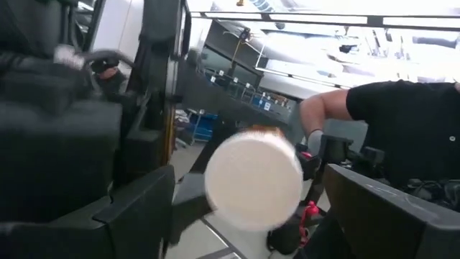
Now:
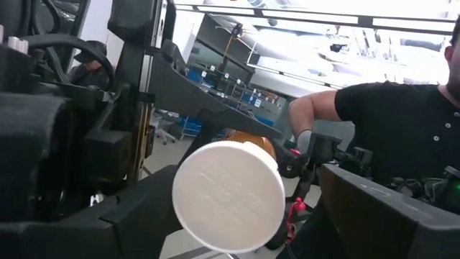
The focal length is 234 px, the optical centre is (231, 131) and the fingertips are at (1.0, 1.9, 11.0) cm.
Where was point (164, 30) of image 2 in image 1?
[184, 38]
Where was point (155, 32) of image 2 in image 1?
[177, 40]
